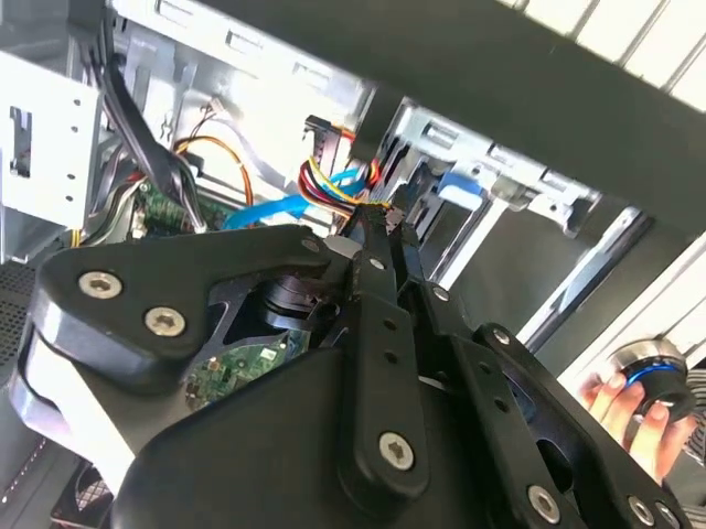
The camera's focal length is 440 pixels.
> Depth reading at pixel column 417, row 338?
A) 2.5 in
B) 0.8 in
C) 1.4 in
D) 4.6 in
D) 4.6 in
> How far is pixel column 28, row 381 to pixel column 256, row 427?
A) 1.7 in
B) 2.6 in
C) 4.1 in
A) 1.7 in
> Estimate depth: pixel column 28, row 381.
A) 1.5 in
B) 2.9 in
B) 2.9 in
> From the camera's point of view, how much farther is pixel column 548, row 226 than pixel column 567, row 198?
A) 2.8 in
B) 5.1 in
A) 2.8 in
